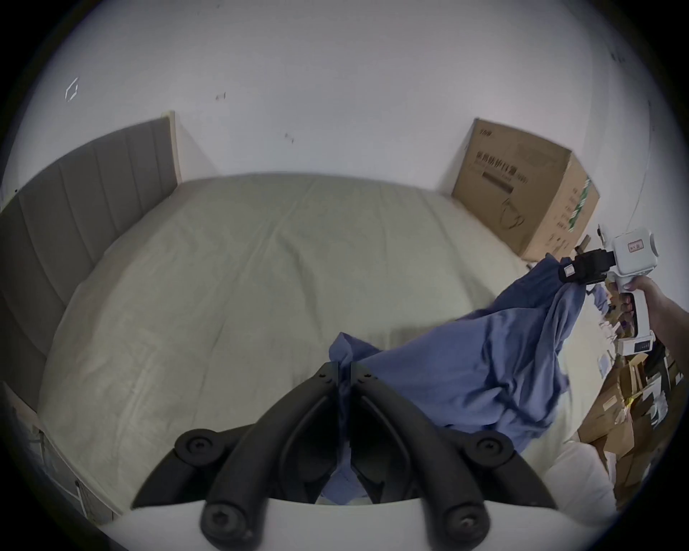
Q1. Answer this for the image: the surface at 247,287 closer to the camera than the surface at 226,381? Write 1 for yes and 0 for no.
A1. 0

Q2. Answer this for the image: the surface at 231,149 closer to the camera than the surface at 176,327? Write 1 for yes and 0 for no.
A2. 0

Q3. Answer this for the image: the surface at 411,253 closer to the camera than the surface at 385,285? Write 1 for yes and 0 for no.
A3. 0

